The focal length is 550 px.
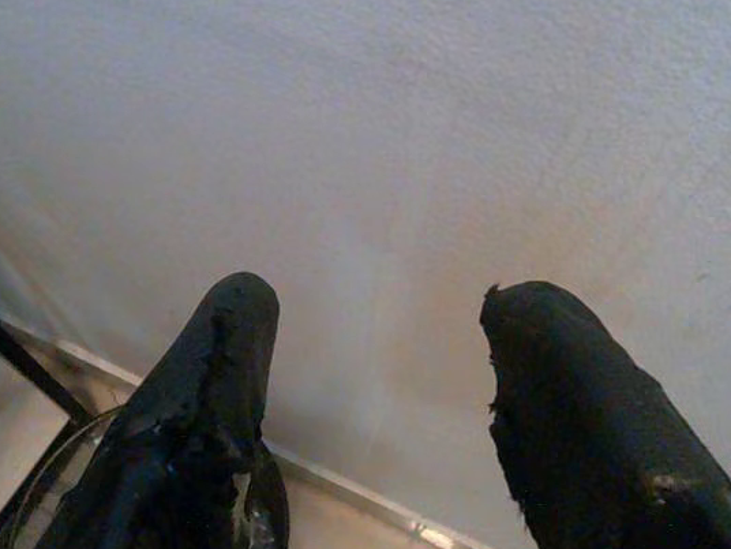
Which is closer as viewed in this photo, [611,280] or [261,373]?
[261,373]

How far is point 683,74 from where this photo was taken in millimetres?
142

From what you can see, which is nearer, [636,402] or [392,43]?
[636,402]

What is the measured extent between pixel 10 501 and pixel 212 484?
0.804 metres

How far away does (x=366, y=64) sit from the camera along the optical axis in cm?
18.1

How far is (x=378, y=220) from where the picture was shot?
242 millimetres

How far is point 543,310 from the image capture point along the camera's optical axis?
8.6 centimetres

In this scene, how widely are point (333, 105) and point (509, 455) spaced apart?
0.149m

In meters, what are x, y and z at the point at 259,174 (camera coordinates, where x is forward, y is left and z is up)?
(0.253, 0.050, 0.047)

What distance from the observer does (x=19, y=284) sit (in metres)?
0.585

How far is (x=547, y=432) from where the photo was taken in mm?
78

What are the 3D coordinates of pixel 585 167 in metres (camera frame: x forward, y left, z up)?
(0.177, -0.070, 0.034)

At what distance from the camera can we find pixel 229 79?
213 mm

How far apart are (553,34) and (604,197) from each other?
60 millimetres

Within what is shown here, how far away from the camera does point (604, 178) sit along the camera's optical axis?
0.177 meters

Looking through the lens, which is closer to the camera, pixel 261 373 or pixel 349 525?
pixel 261 373

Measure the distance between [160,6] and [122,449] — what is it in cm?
18.7

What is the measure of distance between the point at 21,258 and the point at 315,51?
465 mm

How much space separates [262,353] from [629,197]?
0.468ft

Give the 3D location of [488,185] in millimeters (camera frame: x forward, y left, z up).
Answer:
(200, -44, 32)

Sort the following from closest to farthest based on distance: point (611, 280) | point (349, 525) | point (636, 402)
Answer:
1. point (636, 402)
2. point (611, 280)
3. point (349, 525)

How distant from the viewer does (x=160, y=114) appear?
0.249 metres

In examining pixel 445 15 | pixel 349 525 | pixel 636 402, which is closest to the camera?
pixel 636 402
